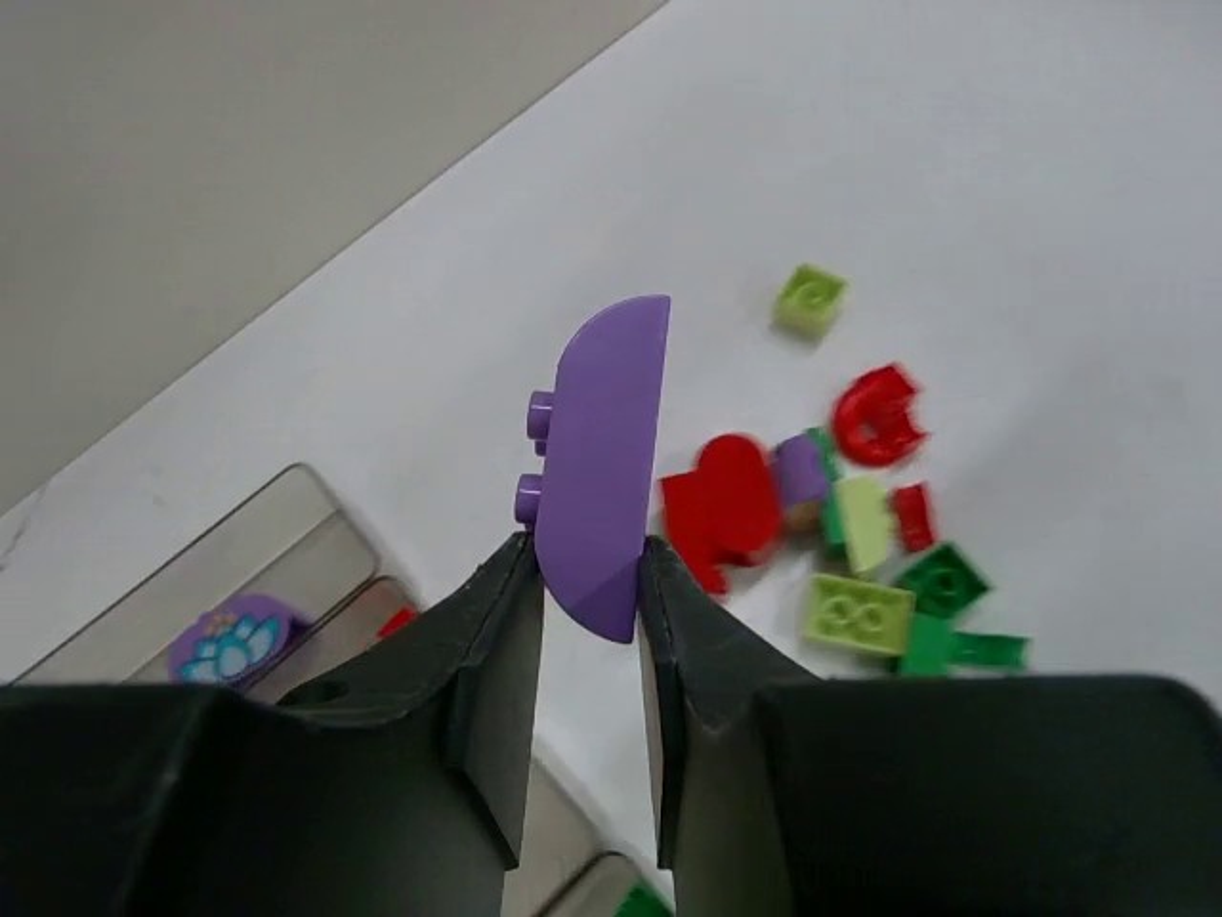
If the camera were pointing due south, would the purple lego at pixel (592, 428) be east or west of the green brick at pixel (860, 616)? East.
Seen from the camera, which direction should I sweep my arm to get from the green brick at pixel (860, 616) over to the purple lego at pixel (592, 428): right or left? Left.
